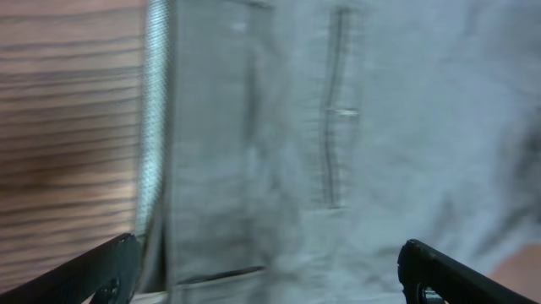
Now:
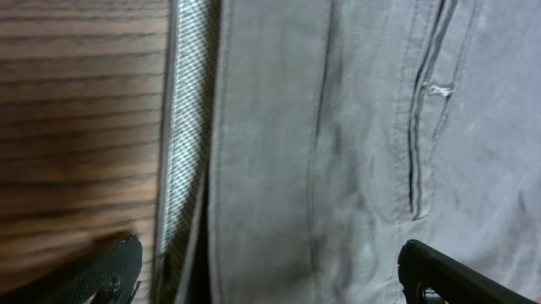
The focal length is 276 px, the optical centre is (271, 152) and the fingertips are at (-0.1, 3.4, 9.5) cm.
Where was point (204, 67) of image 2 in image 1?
[164, 106]
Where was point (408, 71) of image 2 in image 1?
[315, 100]
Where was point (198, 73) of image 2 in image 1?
[160, 110]
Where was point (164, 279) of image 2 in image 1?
[142, 254]
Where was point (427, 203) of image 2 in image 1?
[344, 196]
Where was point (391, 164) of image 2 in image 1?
[306, 166]
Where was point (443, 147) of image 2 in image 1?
[357, 155]
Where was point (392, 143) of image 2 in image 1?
[306, 152]
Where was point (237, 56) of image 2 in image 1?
[185, 98]
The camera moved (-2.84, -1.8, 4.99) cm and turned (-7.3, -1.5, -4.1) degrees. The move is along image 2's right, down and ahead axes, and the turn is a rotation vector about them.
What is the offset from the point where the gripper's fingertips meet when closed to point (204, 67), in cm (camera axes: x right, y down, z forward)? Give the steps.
In image 1: (164, 106)
Lens distortion: small
Without the rotation = (164, 106) rotated by (7.3, 1.5, 4.1) degrees = (174, 62)
Shift in x = 174 - 204 = -30 px
Pixels from centre = 174 - 271 = -97 px
Depth = (focal length * move right - pixels from centre * move ahead) / shift = (276 * (-2.84) - (-97) * 4.99) / (-30) = (-783.84 - (-484.03)) / (-30) = -299.81 / (-30) = 10.0 cm
Right of the camera = (x - centre x) * depth / focal length = (204 - 271) * 10.0 / 276 = -2.4 cm
Down from the camera = (y - centre y) * depth / focal length = (67 - 152) * 10.0 / 276 = -3.1 cm
From the fingertips = (right, down, depth) - fingertips = (-2.4, -3.1, 10.0) - (-0.1, 3.4, 9.5) = (-2.3, -6.5, 0.5) cm
Between the fingers? no
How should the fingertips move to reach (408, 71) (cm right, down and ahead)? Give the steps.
In image 1: (315, 100)
Lens distortion: small
Without the rotation = (315, 100) rotated by (7.3, 1.5, 4.1) degrees = (329, 66)
Shift in x = 329 - 408 = -79 px
Pixels from centre = 329 - 271 = 58 px
Depth = (focal length * move right - pixels from centre * move ahead) / shift = (276 * (-2.84) - 58 * 4.99) / (-79) = (-783.84 - 289.42) / (-79) = -1073.26 / (-79) = 13.6 cm
Right of the camera = (x - centre x) * depth / focal length = (408 - 271) * 13.6 / 276 = 6.8 cm
Down from the camera = (y - centre y) * depth / focal length = (71 - 152) * 13.6 / 276 = -4.0 cm
From the fingertips = (right, down, depth) - fingertips = (6.8, -4.0, 13.6) - (-0.1, 3.4, 9.5) = (6.9, -7.4, 4.1) cm
Between the fingers? no
